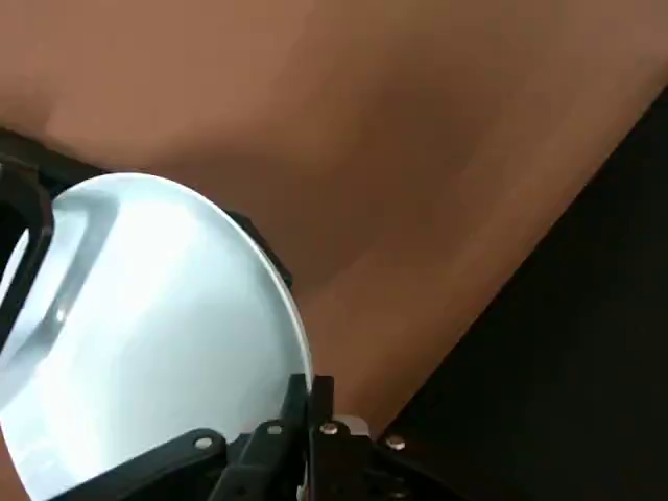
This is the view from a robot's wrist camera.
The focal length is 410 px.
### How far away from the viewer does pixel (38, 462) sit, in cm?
17.9 centimetres

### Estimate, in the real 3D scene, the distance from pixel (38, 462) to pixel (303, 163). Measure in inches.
8.8 inches

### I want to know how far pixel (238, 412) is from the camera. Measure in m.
0.166 metres

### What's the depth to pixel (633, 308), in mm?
481 millimetres

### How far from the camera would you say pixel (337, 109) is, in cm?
28.3 centimetres

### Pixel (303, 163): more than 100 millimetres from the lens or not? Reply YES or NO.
YES

